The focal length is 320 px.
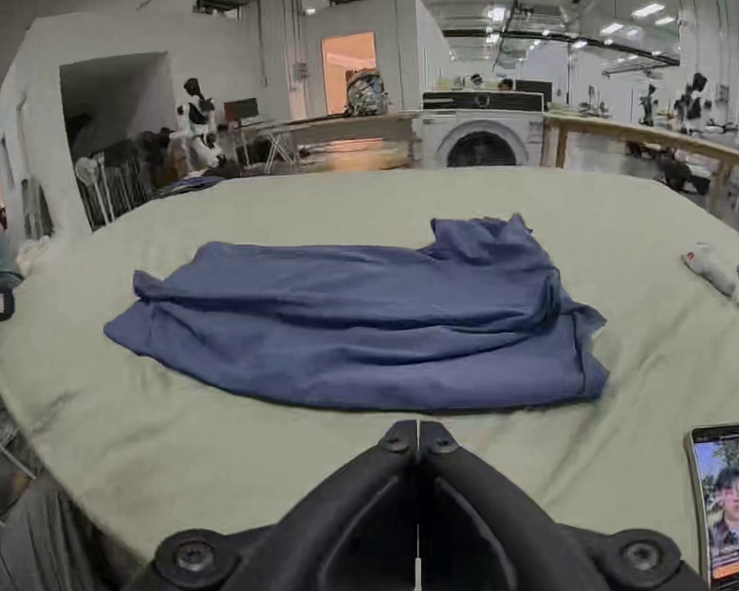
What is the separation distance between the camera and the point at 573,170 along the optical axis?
90.8cm

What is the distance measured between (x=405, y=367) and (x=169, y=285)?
16.75 inches

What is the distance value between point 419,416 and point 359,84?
189.2 cm

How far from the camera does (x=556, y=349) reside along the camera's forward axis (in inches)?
10.82

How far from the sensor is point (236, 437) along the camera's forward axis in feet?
0.857

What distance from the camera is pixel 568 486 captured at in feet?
0.579

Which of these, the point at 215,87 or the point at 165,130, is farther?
the point at 215,87

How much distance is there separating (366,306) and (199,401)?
0.699 ft

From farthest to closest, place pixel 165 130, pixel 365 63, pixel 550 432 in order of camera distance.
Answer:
pixel 365 63
pixel 165 130
pixel 550 432

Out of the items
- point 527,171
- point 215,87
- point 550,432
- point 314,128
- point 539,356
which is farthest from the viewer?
point 215,87

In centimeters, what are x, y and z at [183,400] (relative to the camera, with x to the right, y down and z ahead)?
(-20.0, 11.0, 30.0)

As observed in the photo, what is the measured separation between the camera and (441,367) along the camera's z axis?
0.938 feet

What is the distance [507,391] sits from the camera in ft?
0.820

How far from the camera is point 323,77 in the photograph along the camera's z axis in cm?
578.4

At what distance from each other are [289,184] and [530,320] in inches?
38.20

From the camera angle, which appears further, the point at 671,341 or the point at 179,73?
the point at 179,73

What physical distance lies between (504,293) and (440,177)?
65.1 centimetres

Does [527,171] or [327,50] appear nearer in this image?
[527,171]

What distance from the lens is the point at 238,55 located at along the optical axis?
190.72 inches

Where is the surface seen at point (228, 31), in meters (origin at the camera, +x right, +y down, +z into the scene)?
(-2.913, -4.918, 4.467)

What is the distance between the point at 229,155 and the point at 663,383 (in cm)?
642.6

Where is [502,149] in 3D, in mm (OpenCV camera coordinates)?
(644, -725, 1395)

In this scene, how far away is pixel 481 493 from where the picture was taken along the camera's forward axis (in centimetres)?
7.7
